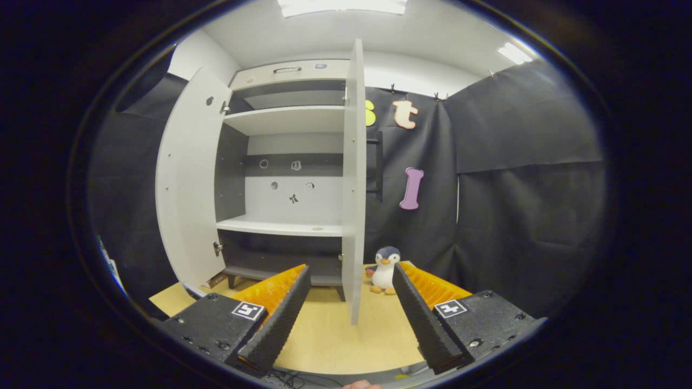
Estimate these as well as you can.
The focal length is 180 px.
lens-to-toy penguin at pixel 385,269 distance ... 713 mm
more distant of the spot at 434,130 / the cabinet at pixel 286,162 ... The spot at 434,130
distance camera to the spot at 292,198 ... 819 mm
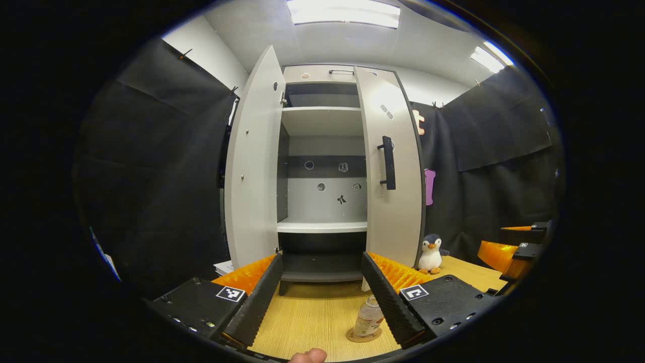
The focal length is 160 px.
lens-to-cabinet at pixel 322,121 distance ... 607 mm
more distant of the spot at 367,155 / the spot at 315,164 ... The spot at 315,164
distance camera to the spot at 370,206 ... 385 mm
